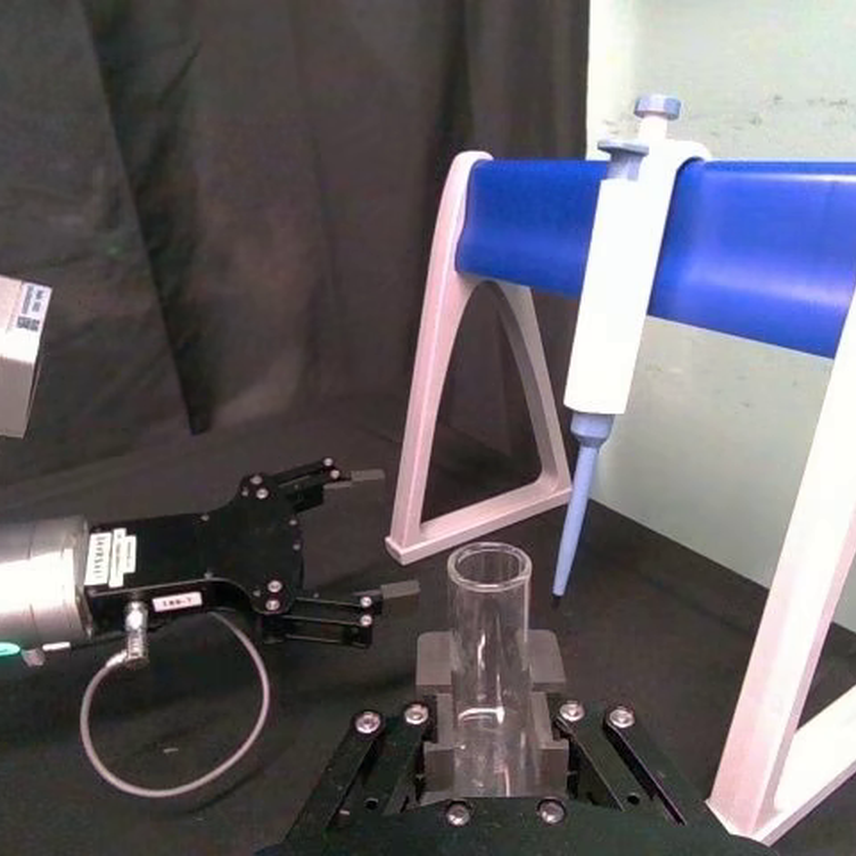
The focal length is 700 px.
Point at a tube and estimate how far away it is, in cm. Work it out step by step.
Pixel: (489, 575)
Endpoints: (452, 670), (529, 668)
Apparent span = sqrt((529 - 452)**2 + (670 - 668)**2) = 77 px
Physical span ~ 1.6 cm
Distance = focal length * physical span / apparent span = 700 * 1.6 / 77 = 14.5 cm
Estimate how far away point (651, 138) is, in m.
0.29
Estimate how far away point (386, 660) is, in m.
0.42
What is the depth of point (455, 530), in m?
0.53
